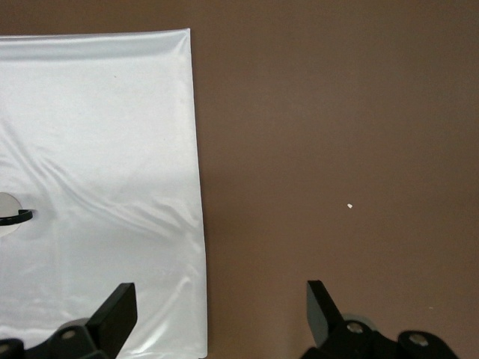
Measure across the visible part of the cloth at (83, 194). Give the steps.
Actual size ≈ 38.4 cm
Opposite edges: (10, 194), (200, 194)
Apparent size = 200 − 10 = 190 px
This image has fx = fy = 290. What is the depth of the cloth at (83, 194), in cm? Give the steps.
Distance = focal length × actual size / apparent size = 290 × 38.4 / 190 = 58.6 cm
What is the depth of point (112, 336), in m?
0.122
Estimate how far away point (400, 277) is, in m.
0.608
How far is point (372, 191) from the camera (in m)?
0.581
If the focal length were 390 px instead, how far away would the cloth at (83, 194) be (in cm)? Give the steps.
Distance = focal length × actual size / apparent size = 390 × 38.4 / 190 = 78.8 cm
